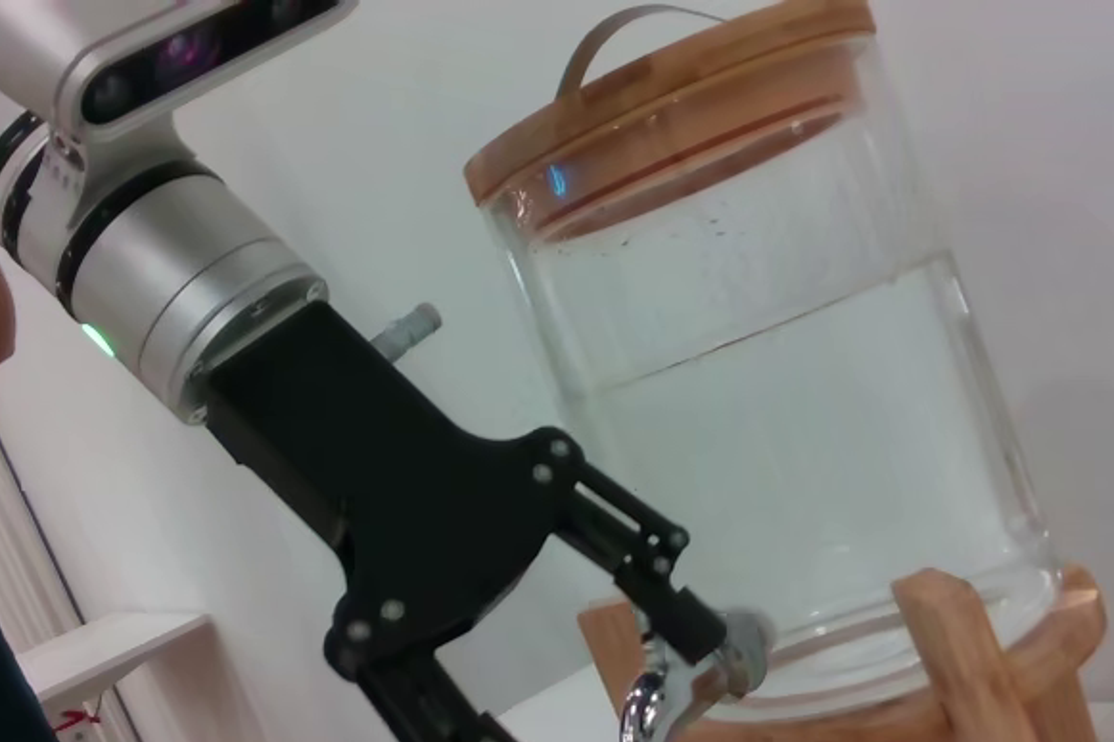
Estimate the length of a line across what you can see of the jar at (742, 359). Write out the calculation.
True size ~ 13.7 cm
Endpoints: (569, 419), (959, 286)
Size in the image = sqrt((959 - 569)**2 + (419 - 286)**2) = 412 px
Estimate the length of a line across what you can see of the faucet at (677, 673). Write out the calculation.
True size ~ 3.1 cm
Endpoints: (646, 640), (708, 707)
Size in the image = sqrt((708 - 646)**2 + (707 - 640)**2) = 91 px
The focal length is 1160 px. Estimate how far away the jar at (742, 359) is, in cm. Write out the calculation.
Distance = focal length * true size / size in the image = 1160 * 13.7 / 412 = 38.6 cm
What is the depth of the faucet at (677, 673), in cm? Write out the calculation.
Distance = focal length * true size / size in the image = 1160 * 3.1 / 91 = 39.5 cm
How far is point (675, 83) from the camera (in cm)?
36.0
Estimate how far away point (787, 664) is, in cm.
40.2
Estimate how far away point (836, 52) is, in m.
0.375
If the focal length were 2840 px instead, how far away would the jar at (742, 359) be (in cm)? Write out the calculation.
Distance = focal length * true size / size in the image = 2840 * 13.7 / 412 = 94.4 cm
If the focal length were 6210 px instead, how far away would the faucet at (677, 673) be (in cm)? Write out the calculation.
Distance = focal length * true size / size in the image = 6210 * 3.1 / 91 = 211.5 cm
